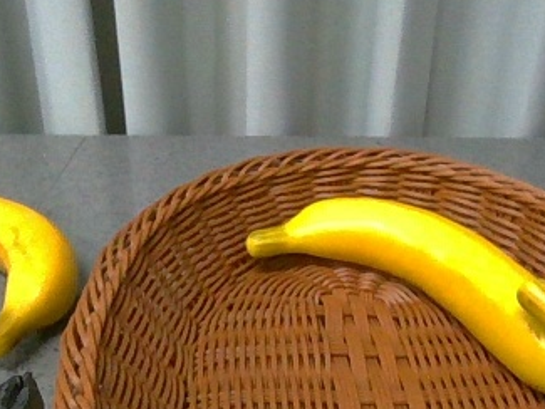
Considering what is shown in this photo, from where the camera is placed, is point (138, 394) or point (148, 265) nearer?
point (138, 394)

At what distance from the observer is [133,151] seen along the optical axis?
0.587 metres

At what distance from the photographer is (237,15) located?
1.989 ft

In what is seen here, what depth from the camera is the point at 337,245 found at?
1.239 feet

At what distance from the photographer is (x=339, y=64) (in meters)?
0.638

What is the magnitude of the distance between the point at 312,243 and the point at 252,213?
4.1cm

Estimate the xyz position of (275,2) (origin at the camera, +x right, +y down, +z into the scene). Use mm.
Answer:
(2, -173, 584)

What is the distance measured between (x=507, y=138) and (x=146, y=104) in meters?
0.337

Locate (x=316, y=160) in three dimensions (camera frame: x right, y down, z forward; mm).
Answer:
(26, -26, 407)

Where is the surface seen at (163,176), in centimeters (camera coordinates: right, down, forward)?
(-8.9, -2.2, 54.1)

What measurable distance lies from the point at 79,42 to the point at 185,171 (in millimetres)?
158

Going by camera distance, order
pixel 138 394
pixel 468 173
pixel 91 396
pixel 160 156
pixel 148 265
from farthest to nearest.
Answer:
pixel 160 156
pixel 468 173
pixel 148 265
pixel 138 394
pixel 91 396

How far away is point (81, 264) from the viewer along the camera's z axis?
41.6 centimetres

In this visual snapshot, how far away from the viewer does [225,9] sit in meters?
0.611

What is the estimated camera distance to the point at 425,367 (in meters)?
0.322

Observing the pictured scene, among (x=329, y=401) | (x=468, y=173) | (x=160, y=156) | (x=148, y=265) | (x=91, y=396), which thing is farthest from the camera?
(x=160, y=156)

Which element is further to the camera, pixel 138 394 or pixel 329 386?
pixel 329 386

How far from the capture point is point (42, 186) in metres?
0.520

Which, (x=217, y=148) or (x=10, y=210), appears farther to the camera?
(x=217, y=148)

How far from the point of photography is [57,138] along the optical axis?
0.613m

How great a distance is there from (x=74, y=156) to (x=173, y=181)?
0.108 metres

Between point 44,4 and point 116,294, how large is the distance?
39.4 cm
